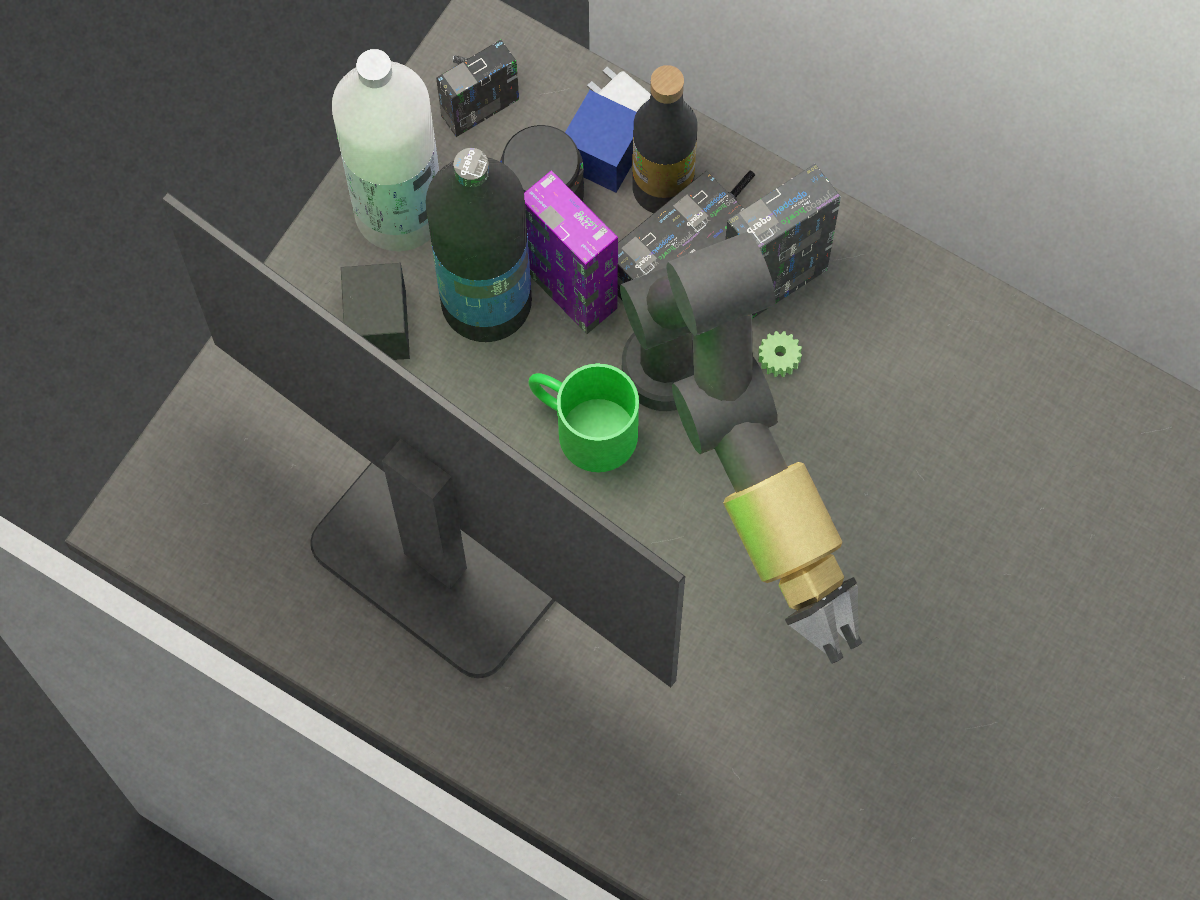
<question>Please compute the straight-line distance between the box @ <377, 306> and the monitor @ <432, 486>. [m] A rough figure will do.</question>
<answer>0.3 m</answer>
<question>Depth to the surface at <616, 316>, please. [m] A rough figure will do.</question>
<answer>2.7 m</answer>
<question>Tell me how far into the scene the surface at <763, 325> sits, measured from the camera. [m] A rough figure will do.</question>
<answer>2.7 m</answer>
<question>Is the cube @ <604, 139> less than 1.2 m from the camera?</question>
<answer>no</answer>
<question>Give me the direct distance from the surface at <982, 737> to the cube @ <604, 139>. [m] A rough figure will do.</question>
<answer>0.7 m</answer>
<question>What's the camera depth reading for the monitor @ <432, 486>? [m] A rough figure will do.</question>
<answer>2.4 m</answer>
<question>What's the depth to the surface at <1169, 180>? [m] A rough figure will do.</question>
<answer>2.9 m</answer>
